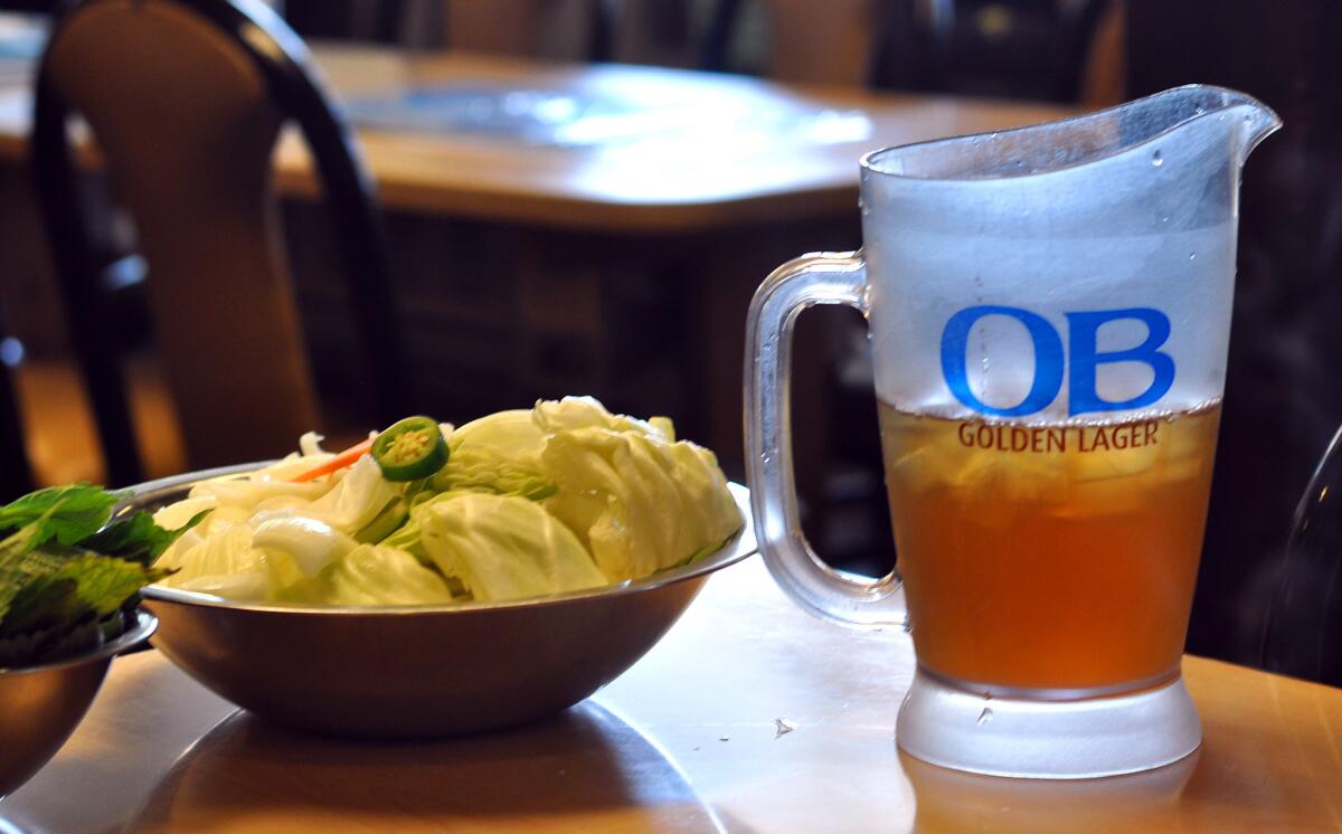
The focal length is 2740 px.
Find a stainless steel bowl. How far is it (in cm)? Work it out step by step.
Location: (421, 646)
Endpoints: (162, 652), (753, 550)
Size in the image = √((753 − 162)² + (652 − 550)²) = 600 px
Real size ≈ 20.0 cm
Depth = focal length × real size / size in the image = 2740 × 20.0 / 600 = 91.3 cm
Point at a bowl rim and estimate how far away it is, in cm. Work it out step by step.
Location: (612, 590)
Endpoints: (113, 515), (752, 552)
Size in the image = √((752 − 113)² + (552 − 515)²) = 640 px
Real size ≈ 22.5 cm
Depth = focal length × real size / size in the image = 2740 × 22.5 / 640 = 96.3 cm
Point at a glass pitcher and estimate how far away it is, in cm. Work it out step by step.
Location: (1029, 424)
Endpoints: (998, 773), (1061, 123)
Size in the image = √((1061 − 998)² + (773 − 123)²) = 653 px
Real size ≈ 21.0 cm
Depth = focal length × real size / size in the image = 2740 × 21.0 / 653 = 88.1 cm
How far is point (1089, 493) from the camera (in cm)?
87.4
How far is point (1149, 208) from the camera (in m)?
0.863
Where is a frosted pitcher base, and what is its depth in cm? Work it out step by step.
Location: (1048, 731)
Endpoints: (895, 728), (1201, 733)
Size in the image = √((1201 − 895)² + (733 − 728)²) = 306 px
Real size ≈ 10.0 cm
Depth = focal length × real size / size in the image = 2740 × 10.0 / 306 = 89.5 cm
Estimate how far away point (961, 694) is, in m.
0.912
